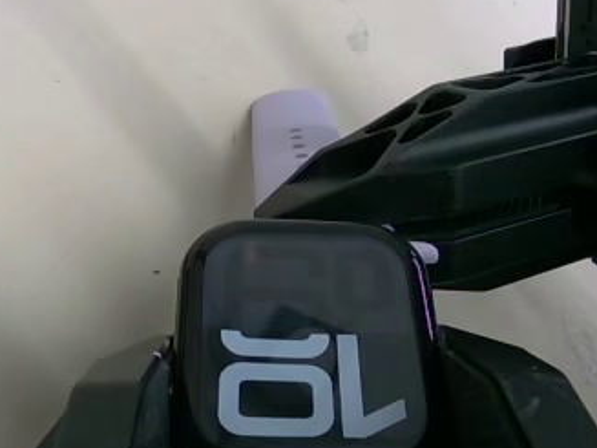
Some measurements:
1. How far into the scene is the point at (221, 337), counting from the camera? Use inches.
about 3.6 inches
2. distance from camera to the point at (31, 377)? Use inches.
about 5.1 inches
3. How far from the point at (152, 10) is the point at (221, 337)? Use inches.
about 5.7 inches
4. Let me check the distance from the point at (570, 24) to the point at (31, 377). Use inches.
about 4.8 inches
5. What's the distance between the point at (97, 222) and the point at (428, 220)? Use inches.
about 3.1 inches
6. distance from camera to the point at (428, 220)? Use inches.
about 4.6 inches
